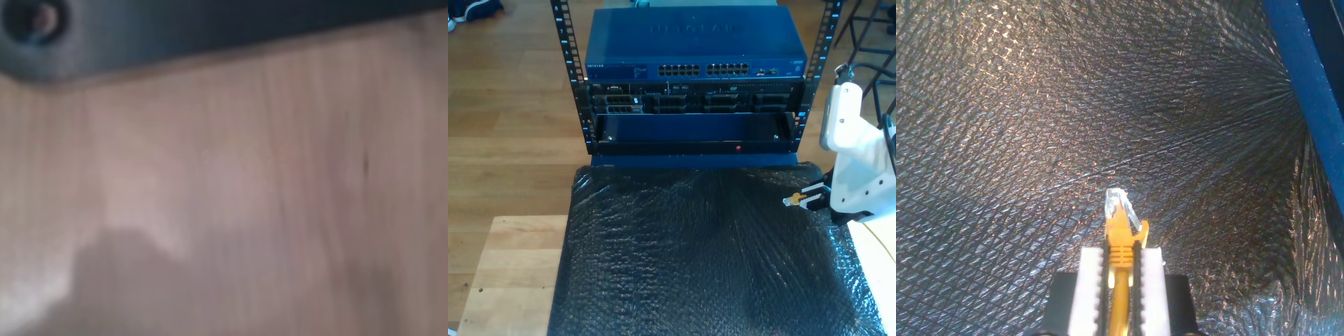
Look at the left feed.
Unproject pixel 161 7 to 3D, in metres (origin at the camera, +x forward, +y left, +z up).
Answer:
(0.183, 0.012, 0.030)

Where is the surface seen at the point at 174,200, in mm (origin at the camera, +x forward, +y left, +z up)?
(187, 9, -6)

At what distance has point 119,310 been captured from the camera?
0.615 feet

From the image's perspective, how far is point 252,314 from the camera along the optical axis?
7.29 inches

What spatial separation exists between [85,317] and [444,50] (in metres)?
0.084

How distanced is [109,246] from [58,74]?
34mm

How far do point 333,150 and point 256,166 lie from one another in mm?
15

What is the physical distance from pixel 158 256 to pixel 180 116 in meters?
0.026

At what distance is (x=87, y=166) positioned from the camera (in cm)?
18.8

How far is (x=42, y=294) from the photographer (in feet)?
0.619

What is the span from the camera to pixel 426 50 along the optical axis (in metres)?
0.183

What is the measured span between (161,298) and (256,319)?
0.71 inches

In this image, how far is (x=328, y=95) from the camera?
18.4cm

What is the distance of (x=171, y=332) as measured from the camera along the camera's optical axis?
7.35 inches

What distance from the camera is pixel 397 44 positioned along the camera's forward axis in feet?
0.602

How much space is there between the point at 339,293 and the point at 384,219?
0.016m

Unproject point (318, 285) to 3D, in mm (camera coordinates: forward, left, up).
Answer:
(184, -18, -22)

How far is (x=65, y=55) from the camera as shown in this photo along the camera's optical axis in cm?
18.4
